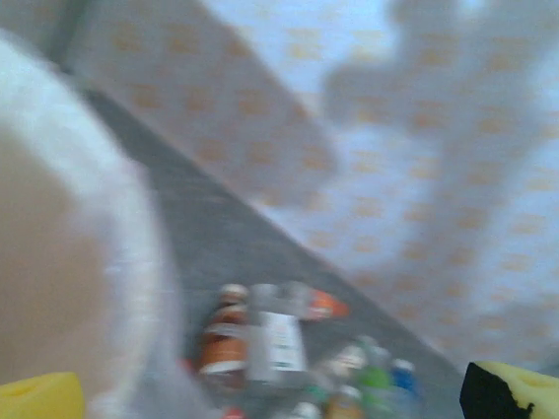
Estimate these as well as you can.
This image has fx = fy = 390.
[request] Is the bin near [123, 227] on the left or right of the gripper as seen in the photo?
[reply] Going by the photo, left.
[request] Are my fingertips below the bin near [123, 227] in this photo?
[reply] Yes.
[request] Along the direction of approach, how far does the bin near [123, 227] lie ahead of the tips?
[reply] 114 millimetres from the fingertips.
